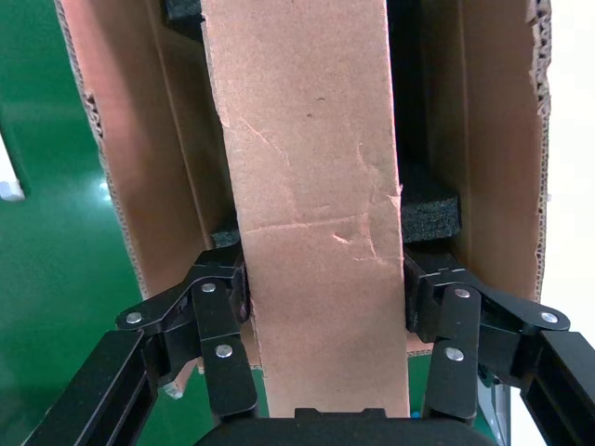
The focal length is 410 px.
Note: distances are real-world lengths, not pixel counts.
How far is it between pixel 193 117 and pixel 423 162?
1.014ft

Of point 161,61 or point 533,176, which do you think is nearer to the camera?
point 533,176

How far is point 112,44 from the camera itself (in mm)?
310

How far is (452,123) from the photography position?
43.7 cm

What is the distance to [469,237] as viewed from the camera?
16.63 inches

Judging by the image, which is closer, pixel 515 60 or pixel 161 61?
pixel 515 60

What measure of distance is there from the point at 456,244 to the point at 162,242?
321mm

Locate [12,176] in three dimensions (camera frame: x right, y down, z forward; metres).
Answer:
(-0.854, -0.141, 1.179)

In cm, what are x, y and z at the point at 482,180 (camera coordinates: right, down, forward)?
(16.8, -3.8, 37.3)

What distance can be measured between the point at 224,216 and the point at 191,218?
0.307ft

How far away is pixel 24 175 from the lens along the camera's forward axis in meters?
1.180

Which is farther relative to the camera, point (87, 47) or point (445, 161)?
point (445, 161)

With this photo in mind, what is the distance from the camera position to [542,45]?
25.7cm

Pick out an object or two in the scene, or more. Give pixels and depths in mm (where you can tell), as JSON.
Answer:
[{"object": "small cardboard box", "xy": [309, 186]}, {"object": "large cardboard box", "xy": [495, 139], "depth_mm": 335}]

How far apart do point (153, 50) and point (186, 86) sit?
7.3cm

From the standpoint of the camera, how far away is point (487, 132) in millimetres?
350

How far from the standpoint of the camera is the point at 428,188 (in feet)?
1.533

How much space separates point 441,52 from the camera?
445 mm
